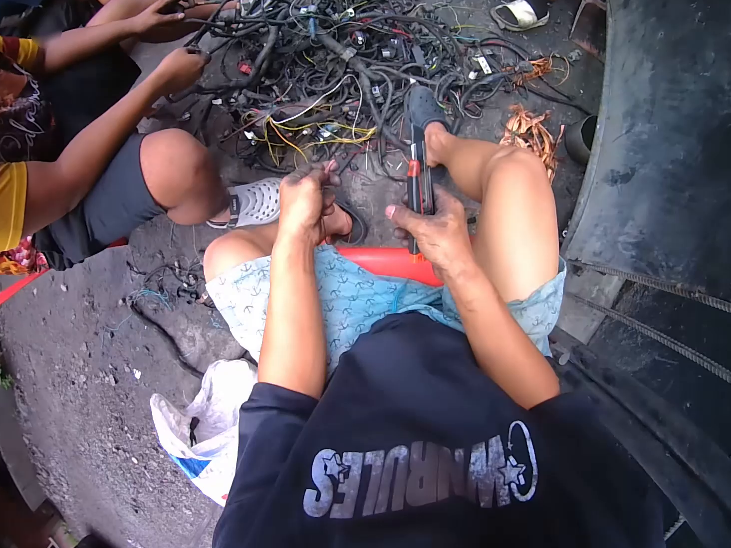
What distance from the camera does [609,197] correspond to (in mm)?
511

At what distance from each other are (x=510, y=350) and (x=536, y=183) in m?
0.208

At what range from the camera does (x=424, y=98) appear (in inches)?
28.42

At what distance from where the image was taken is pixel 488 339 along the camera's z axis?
308 mm

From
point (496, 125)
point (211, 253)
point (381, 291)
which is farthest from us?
point (496, 125)

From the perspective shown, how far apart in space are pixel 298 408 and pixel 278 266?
0.164m

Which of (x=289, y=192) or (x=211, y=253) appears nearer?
(x=289, y=192)

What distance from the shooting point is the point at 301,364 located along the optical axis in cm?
33.5

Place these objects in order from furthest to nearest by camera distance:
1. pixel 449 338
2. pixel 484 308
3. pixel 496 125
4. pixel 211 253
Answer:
pixel 496 125 → pixel 211 253 → pixel 449 338 → pixel 484 308

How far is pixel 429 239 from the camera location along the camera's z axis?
0.313 metres

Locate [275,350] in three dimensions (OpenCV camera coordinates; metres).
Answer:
(-0.103, 0.088, 0.335)

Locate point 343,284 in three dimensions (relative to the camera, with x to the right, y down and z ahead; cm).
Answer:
(-3.1, 1.5, 43.2)

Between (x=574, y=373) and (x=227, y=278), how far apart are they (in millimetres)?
598

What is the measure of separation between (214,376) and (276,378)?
77.9cm

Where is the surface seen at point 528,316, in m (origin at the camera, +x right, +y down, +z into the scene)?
(0.211, 0.055, 0.357)

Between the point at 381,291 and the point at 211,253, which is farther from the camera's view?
the point at 381,291

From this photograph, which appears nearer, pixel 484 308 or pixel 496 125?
pixel 484 308

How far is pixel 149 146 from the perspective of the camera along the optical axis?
1.136ft

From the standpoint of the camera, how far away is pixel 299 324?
0.342 m

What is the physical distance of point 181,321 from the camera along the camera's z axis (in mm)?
957

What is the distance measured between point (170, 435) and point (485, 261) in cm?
91.6

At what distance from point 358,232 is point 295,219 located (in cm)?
47.3

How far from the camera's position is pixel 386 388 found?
0.324 metres
